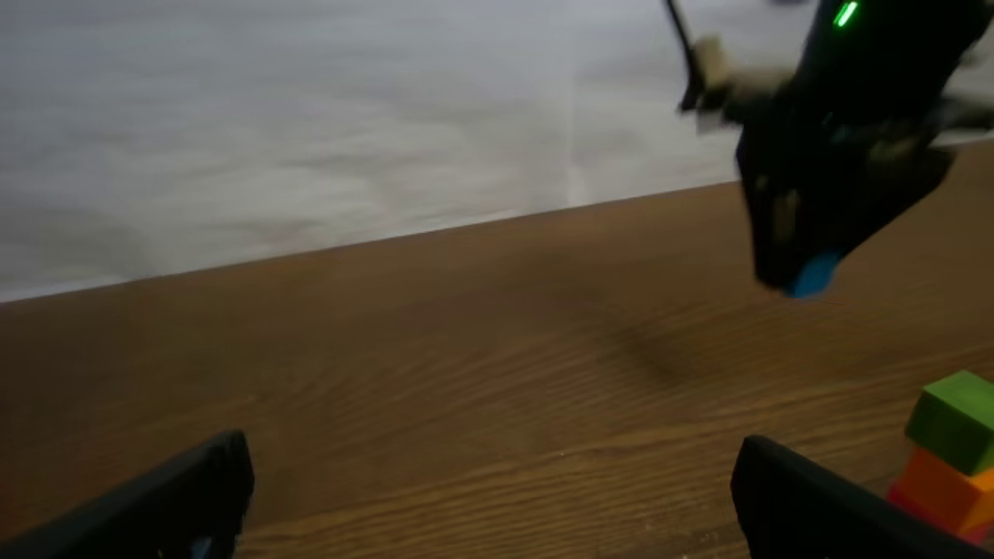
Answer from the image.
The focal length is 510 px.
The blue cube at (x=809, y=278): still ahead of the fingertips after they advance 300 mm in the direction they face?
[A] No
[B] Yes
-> [A]
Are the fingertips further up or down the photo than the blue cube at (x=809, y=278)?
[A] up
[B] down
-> [B]
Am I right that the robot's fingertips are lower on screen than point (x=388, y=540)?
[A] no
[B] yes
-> [A]
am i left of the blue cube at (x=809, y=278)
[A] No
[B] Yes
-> [B]
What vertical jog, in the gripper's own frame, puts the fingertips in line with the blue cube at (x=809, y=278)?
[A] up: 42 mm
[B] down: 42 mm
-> [B]
